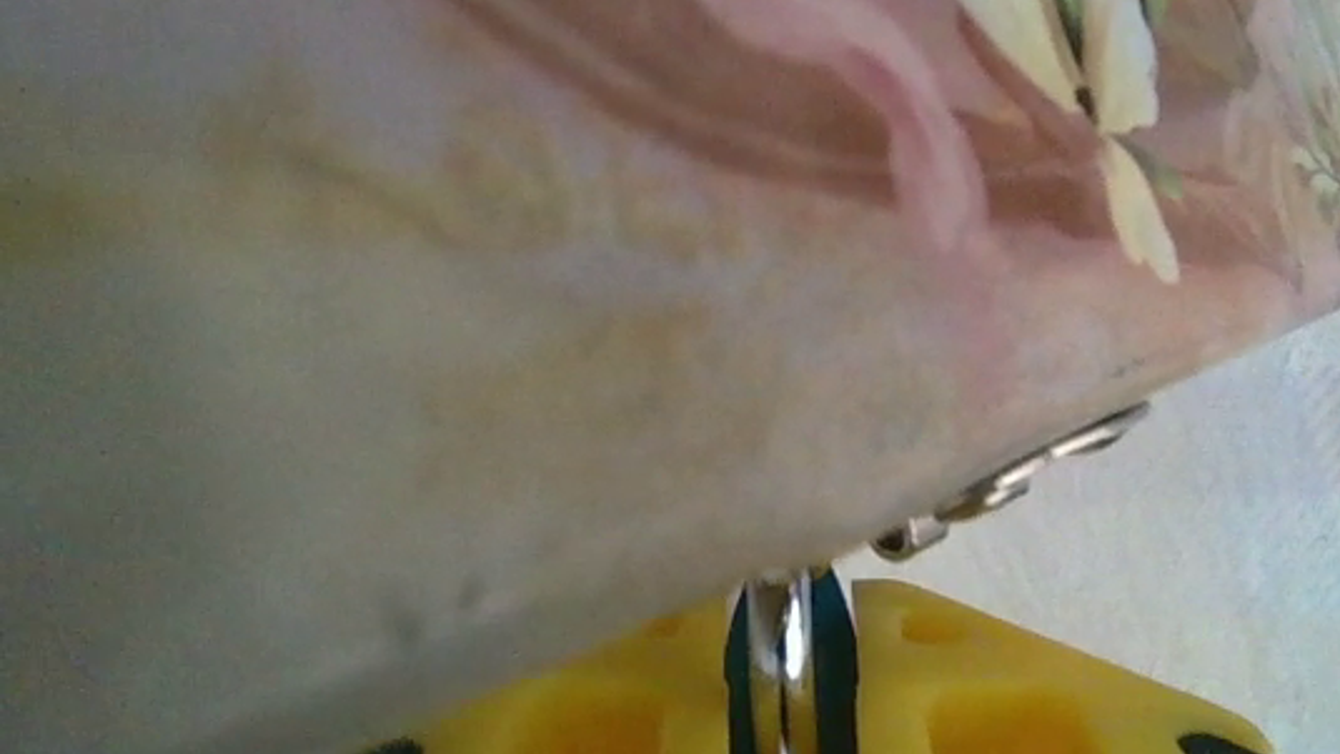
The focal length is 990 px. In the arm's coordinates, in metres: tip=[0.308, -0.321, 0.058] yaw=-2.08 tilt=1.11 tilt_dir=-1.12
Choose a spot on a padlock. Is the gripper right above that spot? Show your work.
Padlock: at (790, 722)
Spot straight below the gripper: (541, 634)
Gap right in the image ≈ -0.014 m (measured parallel to the ground, though from here the point appears right of the landing spot)
Gap up in the image ≈ -0.006 m
Image right, in the arm's axes = (cos(yaw), sin(yaw)) = (cos(-2.08), sin(-2.08)) = (-0.487, -0.873)
Image up, in the arm's axes = (-sin(yaw), cos(yaw)) = (0.873, -0.487)
Move = gap right * image right + gap up * image up = -0.014 * (-0.487, -0.873) + (-0.006) * (0.873, -0.487) = (0.002, 0.015) m
Target = tip + move = (0.308, -0.321) + (0.002, 0.015) = (0.310, -0.306) m
Length of the move = sqrt(0.002^2 + 0.015^2) = 0.015 m
Lined up (within 0.02 m)? 0.015 < 0.02, so yes
